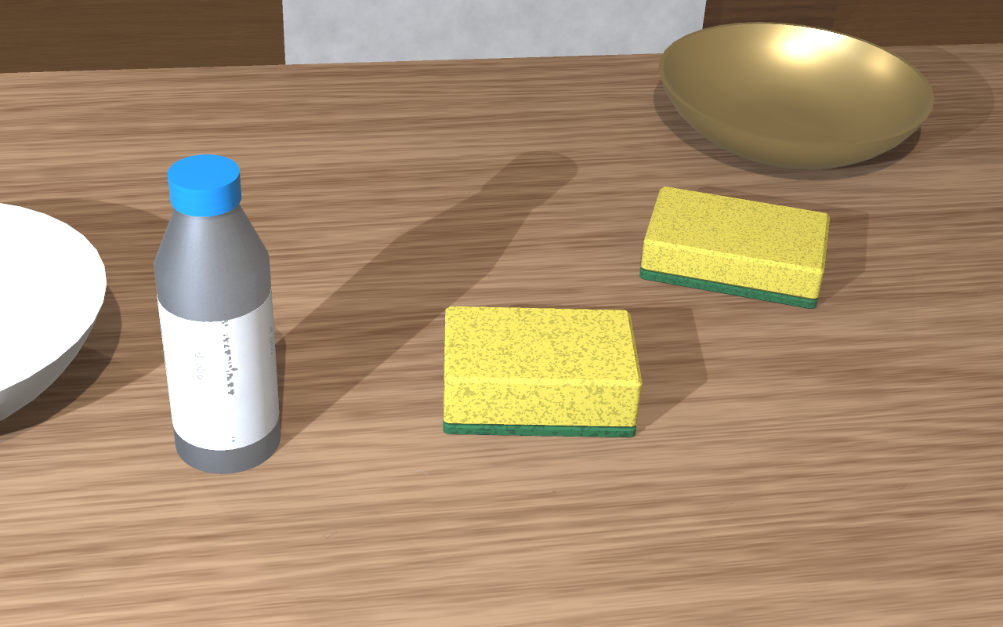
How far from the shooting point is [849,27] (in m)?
2.61

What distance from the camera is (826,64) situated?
3.246 feet

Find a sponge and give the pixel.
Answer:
(540, 372)

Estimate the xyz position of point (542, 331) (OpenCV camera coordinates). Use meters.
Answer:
(0.021, 0.009, 0.693)

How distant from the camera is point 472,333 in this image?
689 mm

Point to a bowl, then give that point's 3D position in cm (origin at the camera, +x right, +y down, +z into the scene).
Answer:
(794, 93), at (21.0, -15.7, 98.7)

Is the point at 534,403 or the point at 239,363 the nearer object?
the point at 239,363

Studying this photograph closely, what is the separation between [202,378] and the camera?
0.62 meters

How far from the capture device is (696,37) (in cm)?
97.5

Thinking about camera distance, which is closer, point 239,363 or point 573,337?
point 239,363

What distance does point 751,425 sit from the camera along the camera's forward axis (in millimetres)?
697

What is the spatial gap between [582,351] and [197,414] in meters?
0.19

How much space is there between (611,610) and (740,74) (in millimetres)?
513

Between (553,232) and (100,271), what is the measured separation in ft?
0.91

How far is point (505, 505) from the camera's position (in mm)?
641

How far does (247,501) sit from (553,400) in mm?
153

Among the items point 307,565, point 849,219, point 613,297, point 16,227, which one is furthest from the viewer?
point 849,219

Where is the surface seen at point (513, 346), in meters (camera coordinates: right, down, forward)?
(0.006, 0.016, 0.682)

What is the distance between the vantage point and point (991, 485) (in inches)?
26.30
